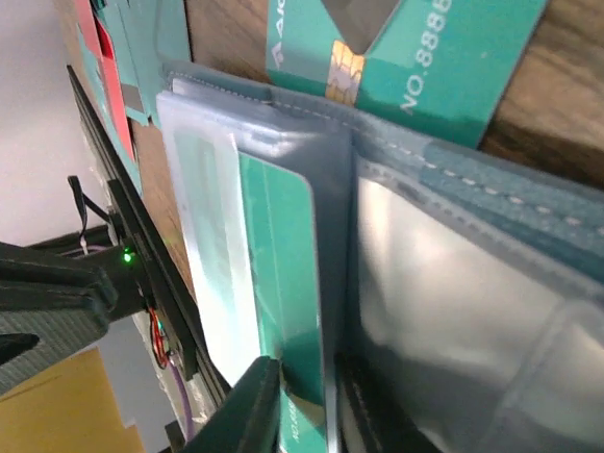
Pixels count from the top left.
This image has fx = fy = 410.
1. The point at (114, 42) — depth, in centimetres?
20.4 centimetres
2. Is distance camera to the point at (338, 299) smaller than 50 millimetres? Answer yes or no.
No
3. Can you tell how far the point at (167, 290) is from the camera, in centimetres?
31.2 centimetres
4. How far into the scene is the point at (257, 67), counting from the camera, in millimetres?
94 millimetres
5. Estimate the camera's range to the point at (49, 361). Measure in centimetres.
10.8 centimetres
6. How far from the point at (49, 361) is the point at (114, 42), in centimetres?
16.4 centimetres
